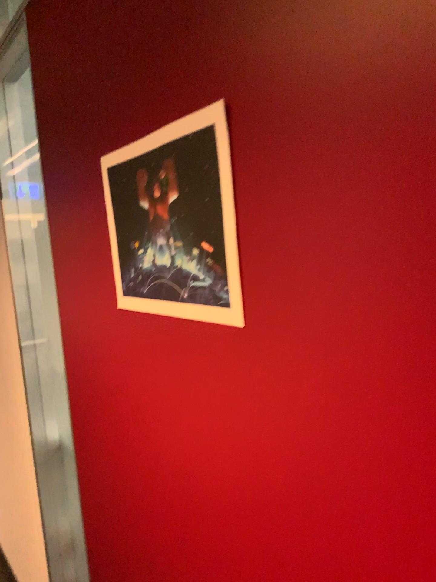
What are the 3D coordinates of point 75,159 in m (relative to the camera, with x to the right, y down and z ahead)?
(-0.30, -0.26, 1.02)

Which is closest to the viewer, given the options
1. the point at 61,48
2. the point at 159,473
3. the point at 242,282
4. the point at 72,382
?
the point at 242,282

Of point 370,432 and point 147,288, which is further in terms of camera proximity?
point 147,288

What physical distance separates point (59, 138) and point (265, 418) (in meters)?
0.80

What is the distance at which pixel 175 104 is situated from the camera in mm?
680

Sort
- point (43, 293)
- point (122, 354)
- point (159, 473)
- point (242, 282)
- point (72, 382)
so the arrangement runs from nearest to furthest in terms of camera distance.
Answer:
point (242, 282) < point (159, 473) < point (122, 354) < point (72, 382) < point (43, 293)

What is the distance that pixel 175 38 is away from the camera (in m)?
0.66

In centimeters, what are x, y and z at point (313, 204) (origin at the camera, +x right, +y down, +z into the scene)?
(10, -8, 50)

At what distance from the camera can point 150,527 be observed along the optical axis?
93cm

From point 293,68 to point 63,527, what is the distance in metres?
1.77

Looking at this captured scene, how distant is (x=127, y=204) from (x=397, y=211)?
522mm

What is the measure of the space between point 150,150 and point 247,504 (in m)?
0.53

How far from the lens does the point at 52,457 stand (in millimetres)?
1697

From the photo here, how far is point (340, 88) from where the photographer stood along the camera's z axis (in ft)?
1.48

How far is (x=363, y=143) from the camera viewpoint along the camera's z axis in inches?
17.3

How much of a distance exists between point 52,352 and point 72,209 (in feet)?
2.42

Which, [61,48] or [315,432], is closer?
[315,432]

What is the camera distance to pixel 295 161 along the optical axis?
51cm

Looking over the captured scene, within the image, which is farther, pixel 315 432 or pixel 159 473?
pixel 159 473

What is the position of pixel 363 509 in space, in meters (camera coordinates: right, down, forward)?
(0.15, 0.23, 0.49)

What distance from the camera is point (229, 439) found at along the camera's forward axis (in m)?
0.67

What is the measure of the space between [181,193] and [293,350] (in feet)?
0.92

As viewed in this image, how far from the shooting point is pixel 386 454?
1.51 ft
